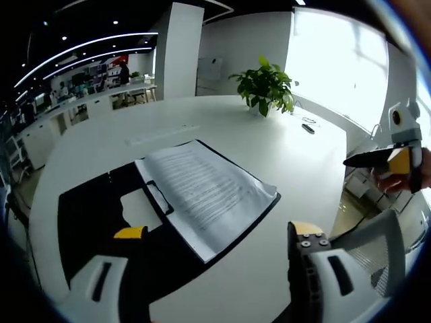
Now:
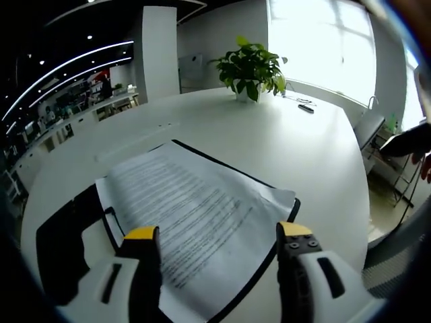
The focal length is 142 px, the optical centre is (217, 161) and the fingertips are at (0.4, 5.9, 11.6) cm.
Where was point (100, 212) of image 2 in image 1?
[141, 183]
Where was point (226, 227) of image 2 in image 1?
[232, 200]
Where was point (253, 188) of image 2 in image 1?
[251, 181]
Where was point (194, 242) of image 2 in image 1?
[213, 205]
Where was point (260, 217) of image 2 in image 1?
[254, 197]
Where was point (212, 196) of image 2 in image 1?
[226, 181]
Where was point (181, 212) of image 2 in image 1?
[206, 187]
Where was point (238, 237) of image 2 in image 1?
[239, 206]
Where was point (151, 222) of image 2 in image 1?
[187, 191]
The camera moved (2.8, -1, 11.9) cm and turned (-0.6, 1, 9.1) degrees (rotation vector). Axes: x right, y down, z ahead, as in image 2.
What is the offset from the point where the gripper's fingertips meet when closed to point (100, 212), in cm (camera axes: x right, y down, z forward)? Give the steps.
In image 1: (141, 183)
Lens distortion: too large to triangulate
Depth ≈ 15.9 cm
Right of the camera ≈ -18.8 cm
Down from the camera ≈ 8.3 cm
From the fingertips = (right, down, depth) - fingertips = (-18.8, 8.3, 15.9) - (0.4, 5.9, 11.6) = (-19.2, 2.4, 4.3) cm
Is that point where the fingertips would close? no
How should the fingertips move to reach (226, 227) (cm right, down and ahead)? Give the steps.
In image 1: (232, 200)
Lens distortion: too large to triangulate
Depth ≈ 15.2 cm
Right of the camera ≈ 1.0 cm
Down from the camera ≈ 7.7 cm
From the fingertips = (right, down, depth) - fingertips = (1.0, 7.7, 15.2) - (0.4, 5.9, 11.6) = (0.6, 1.8, 3.6) cm
Is that point where the fingertips would close? no
